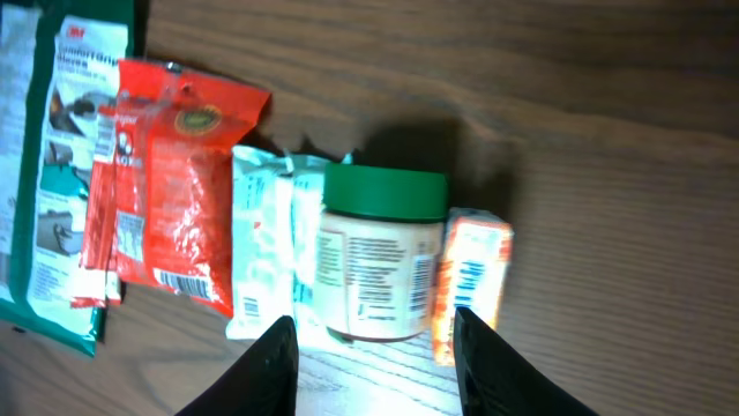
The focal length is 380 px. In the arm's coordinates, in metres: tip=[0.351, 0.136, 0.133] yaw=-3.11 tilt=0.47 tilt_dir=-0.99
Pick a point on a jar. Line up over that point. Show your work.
Jar: pixel (381, 231)
Where the gripper would land: (410, 278)
Gap right in the picture ≈ -0.013 m
Gap up in the picture ≈ 0.021 m
Picture right, in the arm's axes = (cos(yaw), sin(yaw)) = (cos(-3.11), sin(-3.11)) = (-1.000, -0.032)
Picture up, in the arm's axes = (-sin(yaw), cos(yaw)) = (0.032, -1.000)
Move = gap right * picture right + gap up * picture up = -0.013 * (-1.000, -0.032) + 0.021 * (0.032, -1.000) = (0.014, -0.021) m
Target = tip + move = (0.351, 0.136) + (0.014, -0.021) = (0.365, 0.115) m
Distance to move = sqrt(0.014^2 + (-0.021)^2) = 0.025 m
Lined up before the move (within 0.02 m)? 0.025 >= 0.02, so no
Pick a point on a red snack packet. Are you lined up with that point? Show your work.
Red snack packet: pixel (188, 111)
Where the gripper would land: (410, 278)
Gap right in the picture ≈ -0.154 m
Gap up in the picture ≈ 0.093 m
Picture right, in the arm's axes = (cos(yaw), sin(yaw)) = (cos(-3.11), sin(-3.11)) = (-1.000, -0.032)
Picture up, in the arm's axes = (-sin(yaw), cos(yaw)) = (0.032, -1.000)
Move = gap right * picture right + gap up * picture up = -0.154 * (-1.000, -0.032) + 0.093 * (0.032, -1.000) = (0.157, -0.088) m
Target = tip + move = (0.351, 0.136) + (0.157, -0.088) = (0.508, 0.048) m
Distance to move = sqrt(0.157^2 + (-0.088)^2) = 0.180 m
Lined up (within 0.02 m)? 0.180 >= 0.02, so no
